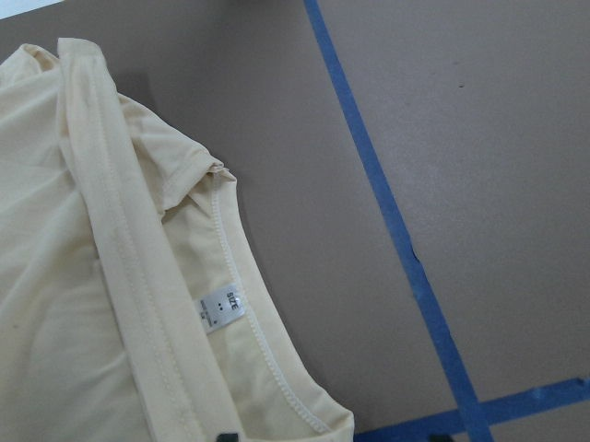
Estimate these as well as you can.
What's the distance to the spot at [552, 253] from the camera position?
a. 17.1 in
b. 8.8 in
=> b
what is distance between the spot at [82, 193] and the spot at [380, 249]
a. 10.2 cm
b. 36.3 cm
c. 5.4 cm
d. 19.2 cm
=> d
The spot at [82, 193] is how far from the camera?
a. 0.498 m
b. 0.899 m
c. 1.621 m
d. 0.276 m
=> d
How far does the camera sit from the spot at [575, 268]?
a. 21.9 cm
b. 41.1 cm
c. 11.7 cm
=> a
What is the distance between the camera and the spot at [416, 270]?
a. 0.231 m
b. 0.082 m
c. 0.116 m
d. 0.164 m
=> a
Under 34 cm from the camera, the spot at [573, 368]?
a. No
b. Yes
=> b
